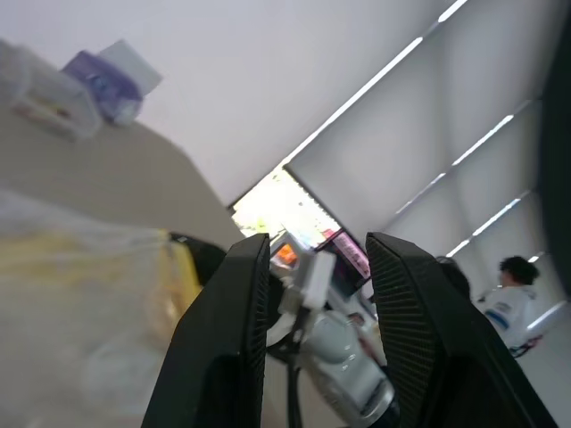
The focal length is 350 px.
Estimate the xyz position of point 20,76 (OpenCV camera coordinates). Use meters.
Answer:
(-0.386, -0.206, 0.512)

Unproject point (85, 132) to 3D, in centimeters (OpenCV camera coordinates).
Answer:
(-31.6, -13.4, 55.6)

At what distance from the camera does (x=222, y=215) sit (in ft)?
2.764

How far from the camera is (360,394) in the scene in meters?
0.325

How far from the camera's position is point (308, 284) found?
0.309m

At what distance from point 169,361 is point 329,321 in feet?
0.882

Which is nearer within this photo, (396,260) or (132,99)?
(396,260)

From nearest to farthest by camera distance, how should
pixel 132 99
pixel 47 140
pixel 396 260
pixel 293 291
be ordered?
1. pixel 396 260
2. pixel 293 291
3. pixel 47 140
4. pixel 132 99

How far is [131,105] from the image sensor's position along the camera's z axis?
70.5 centimetres

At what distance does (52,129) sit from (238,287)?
21.05 inches

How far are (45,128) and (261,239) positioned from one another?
1.661 feet

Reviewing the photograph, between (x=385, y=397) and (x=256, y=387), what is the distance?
316 mm

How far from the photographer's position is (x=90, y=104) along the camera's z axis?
651mm

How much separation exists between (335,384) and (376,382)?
43 millimetres

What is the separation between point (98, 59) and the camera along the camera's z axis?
0.707m

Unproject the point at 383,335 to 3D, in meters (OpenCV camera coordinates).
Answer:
(0.025, 0.030, 0.089)

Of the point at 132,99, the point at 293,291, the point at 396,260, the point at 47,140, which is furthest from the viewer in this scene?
the point at 132,99

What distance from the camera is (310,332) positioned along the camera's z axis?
0.306 meters

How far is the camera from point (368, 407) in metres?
0.323

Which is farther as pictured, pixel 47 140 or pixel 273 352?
pixel 47 140

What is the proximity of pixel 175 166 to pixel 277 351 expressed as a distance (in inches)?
23.72

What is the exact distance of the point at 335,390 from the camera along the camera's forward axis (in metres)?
0.322
